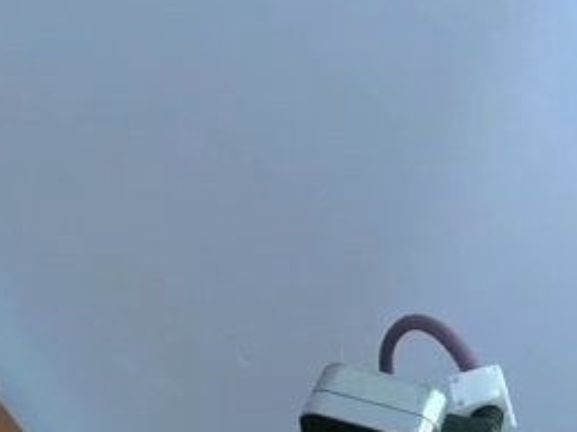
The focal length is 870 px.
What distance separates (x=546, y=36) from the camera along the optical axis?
710mm

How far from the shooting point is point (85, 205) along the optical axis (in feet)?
2.473

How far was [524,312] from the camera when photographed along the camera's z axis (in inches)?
28.47

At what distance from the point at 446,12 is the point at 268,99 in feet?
0.522

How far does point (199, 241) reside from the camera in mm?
747

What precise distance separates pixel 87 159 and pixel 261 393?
0.803 ft

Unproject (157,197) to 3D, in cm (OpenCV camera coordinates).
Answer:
(-10.9, -1.4, 74.9)

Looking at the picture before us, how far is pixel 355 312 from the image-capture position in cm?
73.7

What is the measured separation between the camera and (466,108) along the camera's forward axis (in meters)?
0.720

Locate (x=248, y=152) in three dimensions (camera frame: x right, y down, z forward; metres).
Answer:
(-0.032, -0.050, 0.740)

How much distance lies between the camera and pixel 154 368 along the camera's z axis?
0.754 metres

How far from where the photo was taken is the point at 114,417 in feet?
2.487

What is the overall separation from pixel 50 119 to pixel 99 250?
11.4 centimetres

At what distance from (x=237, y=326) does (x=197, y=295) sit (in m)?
0.043

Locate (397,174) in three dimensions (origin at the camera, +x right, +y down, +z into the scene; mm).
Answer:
(91, -33, 729)

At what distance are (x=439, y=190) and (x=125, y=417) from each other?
1.099 feet

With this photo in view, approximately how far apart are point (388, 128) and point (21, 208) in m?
0.315

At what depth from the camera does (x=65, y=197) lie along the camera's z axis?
75.5 centimetres
